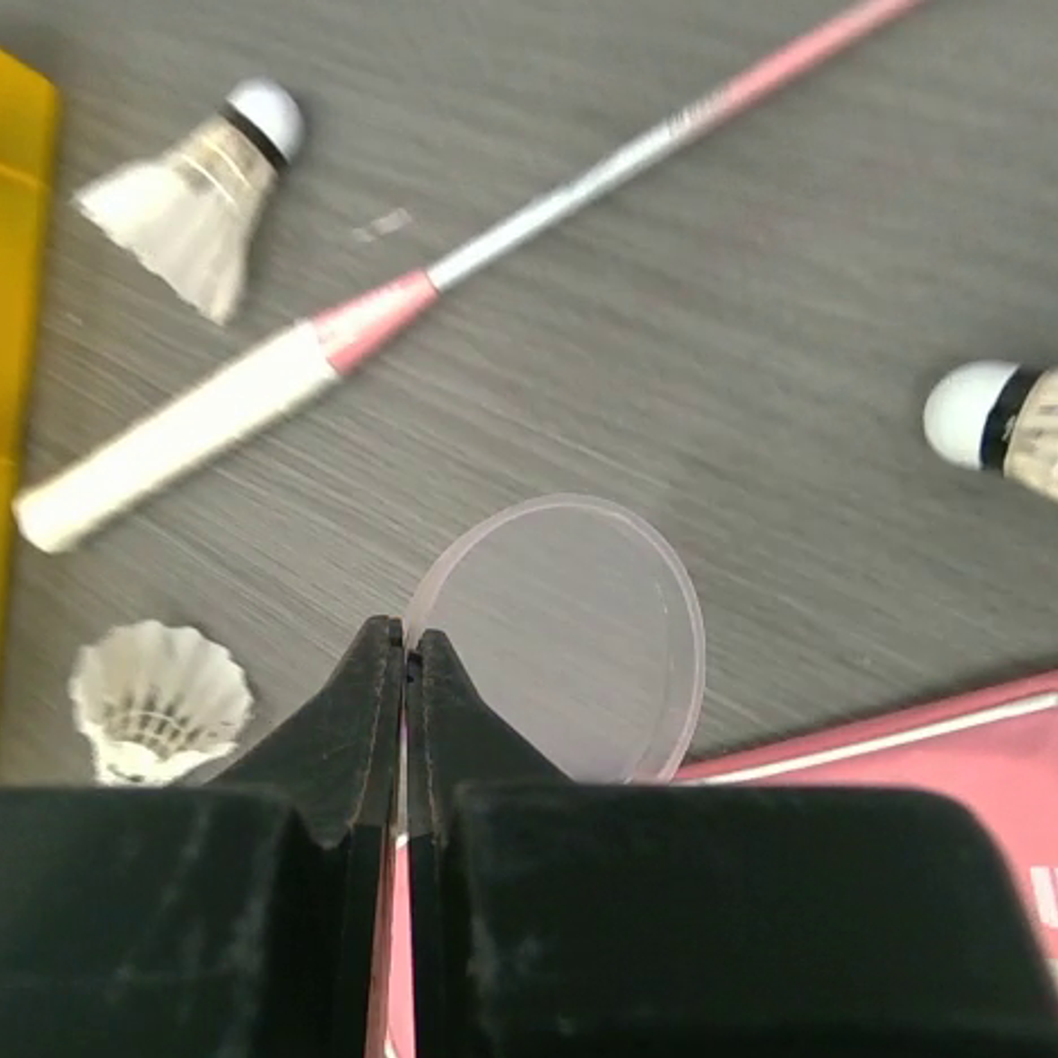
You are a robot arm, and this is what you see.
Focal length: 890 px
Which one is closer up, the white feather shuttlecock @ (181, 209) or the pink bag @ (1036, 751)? the pink bag
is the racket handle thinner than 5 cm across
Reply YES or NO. YES
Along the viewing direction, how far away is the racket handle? 31.9 cm
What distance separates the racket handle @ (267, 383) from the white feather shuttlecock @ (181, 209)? 6.7 cm
